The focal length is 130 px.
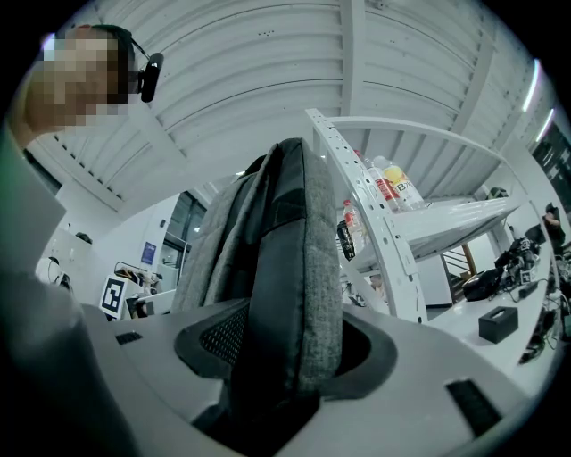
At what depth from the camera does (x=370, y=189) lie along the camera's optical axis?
19.5 centimetres

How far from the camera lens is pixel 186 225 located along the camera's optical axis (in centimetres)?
320.4

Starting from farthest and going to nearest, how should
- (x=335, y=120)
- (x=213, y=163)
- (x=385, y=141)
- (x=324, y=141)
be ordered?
(x=213, y=163) > (x=385, y=141) > (x=335, y=120) > (x=324, y=141)

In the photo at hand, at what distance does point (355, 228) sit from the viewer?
41.2cm

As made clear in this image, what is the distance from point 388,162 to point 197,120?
5.068ft

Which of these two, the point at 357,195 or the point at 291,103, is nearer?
the point at 357,195

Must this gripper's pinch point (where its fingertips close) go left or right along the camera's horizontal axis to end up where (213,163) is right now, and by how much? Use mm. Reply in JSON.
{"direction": "left", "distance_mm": 776}

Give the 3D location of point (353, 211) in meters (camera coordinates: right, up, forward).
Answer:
(0.230, 0.062, 0.434)

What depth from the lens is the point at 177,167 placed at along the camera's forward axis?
1244mm

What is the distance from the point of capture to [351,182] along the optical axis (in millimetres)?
207

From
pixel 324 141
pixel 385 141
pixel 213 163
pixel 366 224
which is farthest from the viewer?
pixel 213 163

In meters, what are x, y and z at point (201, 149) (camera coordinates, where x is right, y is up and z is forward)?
(-0.915, 0.854, 1.182)

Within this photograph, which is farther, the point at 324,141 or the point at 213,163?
the point at 213,163

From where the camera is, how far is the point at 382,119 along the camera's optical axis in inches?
13.32

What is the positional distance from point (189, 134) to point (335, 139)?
1.51 metres

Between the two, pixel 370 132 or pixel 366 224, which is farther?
pixel 370 132

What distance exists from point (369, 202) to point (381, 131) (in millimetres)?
428

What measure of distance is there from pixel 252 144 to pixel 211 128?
0.45 m

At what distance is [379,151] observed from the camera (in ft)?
1.48

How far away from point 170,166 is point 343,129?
1807 mm

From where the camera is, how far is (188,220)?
3239 mm

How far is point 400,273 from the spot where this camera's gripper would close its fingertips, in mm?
149

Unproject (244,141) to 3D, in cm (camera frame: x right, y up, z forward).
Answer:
(-42.8, 89.8, 120.8)

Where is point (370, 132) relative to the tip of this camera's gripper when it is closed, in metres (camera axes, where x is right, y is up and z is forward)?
(0.307, 0.399, 0.269)

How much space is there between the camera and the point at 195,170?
51.18 inches

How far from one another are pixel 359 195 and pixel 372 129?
39.6 cm
